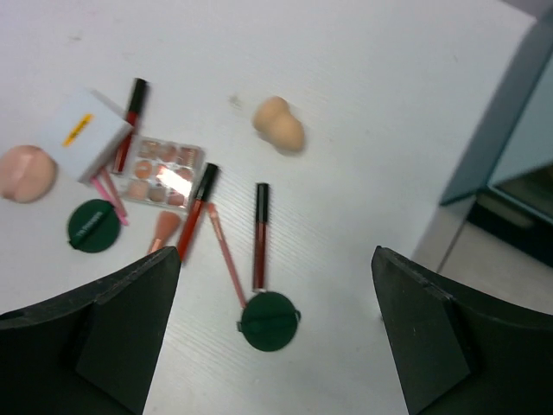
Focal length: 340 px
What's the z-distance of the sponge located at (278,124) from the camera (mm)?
About 318 mm
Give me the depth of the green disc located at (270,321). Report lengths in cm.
About 31.1 cm
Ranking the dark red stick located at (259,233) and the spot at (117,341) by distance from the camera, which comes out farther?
The dark red stick located at (259,233)
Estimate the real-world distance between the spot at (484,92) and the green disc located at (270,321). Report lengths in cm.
About 32.2 cm
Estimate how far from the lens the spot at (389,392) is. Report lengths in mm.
About 304 mm
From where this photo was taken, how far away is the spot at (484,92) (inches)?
About 14.0 in
